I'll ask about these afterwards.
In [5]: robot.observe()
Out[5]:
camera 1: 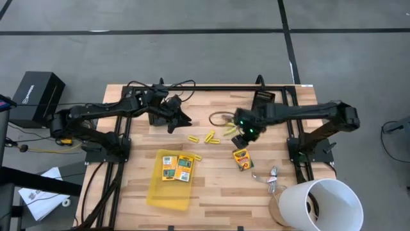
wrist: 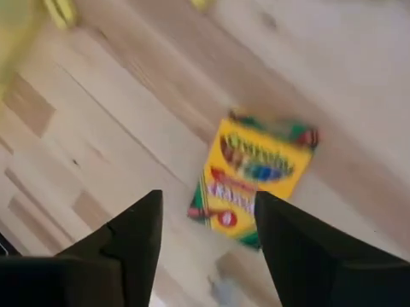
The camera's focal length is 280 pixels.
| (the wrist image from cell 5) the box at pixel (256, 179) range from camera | 22.3 centimeters |
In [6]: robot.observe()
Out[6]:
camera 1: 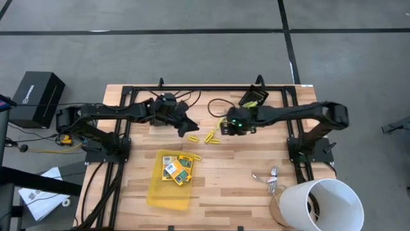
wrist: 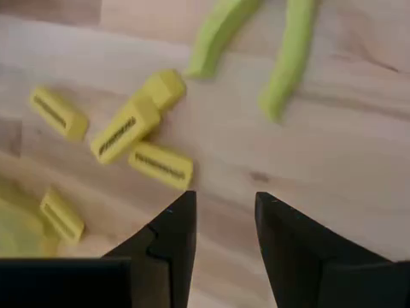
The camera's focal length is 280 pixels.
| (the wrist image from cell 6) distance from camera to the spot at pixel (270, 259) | 8.8 centimeters |
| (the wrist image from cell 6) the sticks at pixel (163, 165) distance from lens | 19.7 centimeters |
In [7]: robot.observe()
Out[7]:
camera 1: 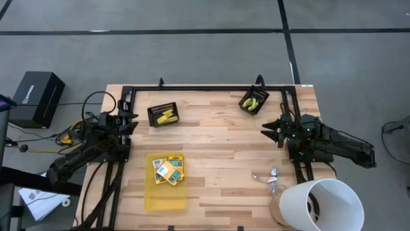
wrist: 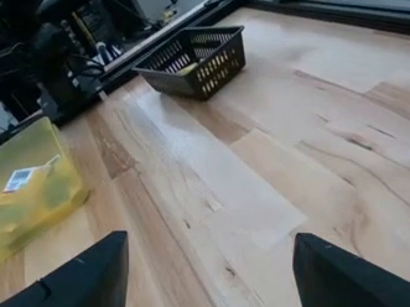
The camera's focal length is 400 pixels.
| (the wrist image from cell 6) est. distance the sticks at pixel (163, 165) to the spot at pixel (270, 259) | 12.2 centimeters |
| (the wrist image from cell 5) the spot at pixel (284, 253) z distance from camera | 8.3 centimeters |
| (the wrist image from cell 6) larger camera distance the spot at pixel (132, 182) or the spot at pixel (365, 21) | the spot at pixel (132, 182) |
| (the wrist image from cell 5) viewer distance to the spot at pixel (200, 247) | 27.4 centimeters |
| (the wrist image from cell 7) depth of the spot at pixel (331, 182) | 33.5 centimeters |
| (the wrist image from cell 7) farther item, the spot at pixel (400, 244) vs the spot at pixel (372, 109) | the spot at pixel (372, 109) |
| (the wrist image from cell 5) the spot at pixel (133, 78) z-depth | 24.5 centimeters |
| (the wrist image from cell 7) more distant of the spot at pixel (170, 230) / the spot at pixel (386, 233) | the spot at pixel (170, 230) |
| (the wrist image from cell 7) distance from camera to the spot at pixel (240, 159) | 41.2 centimeters |
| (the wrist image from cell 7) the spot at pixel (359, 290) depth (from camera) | 7.4 centimeters |
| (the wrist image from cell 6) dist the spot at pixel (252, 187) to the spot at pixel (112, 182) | 12.0 centimeters |
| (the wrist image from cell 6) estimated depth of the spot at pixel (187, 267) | 8.3 centimeters |
